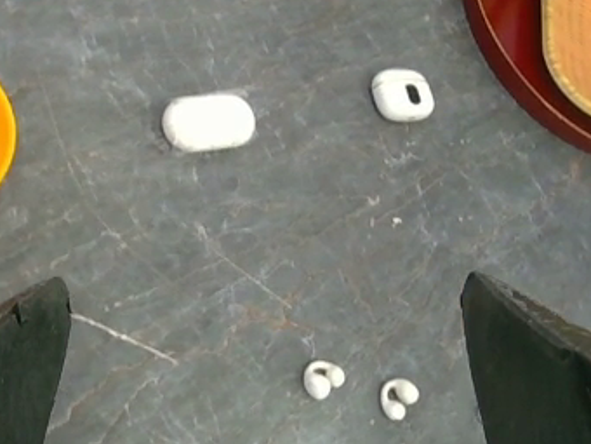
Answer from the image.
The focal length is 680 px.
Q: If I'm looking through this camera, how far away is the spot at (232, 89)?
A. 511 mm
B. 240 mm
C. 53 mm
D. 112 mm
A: A.
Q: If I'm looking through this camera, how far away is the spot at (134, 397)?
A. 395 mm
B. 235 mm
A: A.
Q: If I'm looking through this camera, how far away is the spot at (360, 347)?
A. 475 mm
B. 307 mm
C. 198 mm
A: A.
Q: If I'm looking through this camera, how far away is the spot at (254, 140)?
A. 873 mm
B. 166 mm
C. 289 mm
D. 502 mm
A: D.
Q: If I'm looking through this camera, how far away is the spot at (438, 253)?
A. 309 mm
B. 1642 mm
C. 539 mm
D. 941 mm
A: C.
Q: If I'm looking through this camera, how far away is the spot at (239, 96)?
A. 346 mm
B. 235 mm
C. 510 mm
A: C.
